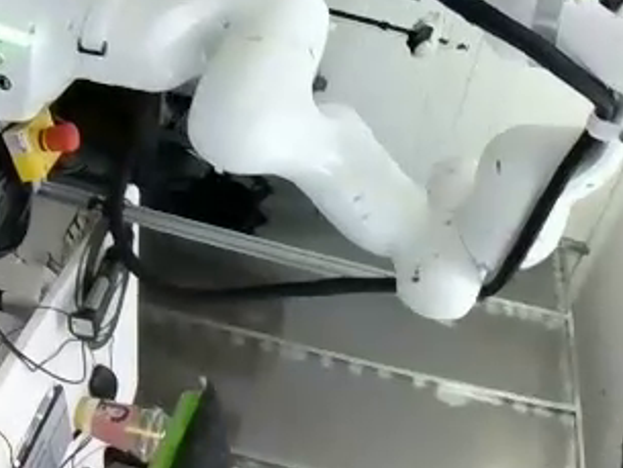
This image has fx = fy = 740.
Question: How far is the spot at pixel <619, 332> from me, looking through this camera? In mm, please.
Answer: roughly 3417 millimeters

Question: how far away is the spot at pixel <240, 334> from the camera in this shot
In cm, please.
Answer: roughly 353.1 centimeters

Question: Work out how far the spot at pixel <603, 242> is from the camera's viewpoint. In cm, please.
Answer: roughly 395.6 centimeters

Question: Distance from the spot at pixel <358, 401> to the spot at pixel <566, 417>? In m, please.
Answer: roughly 1.060 meters

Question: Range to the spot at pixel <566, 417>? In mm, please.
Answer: roughly 3449 millimeters

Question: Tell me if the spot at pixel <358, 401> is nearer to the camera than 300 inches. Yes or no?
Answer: yes

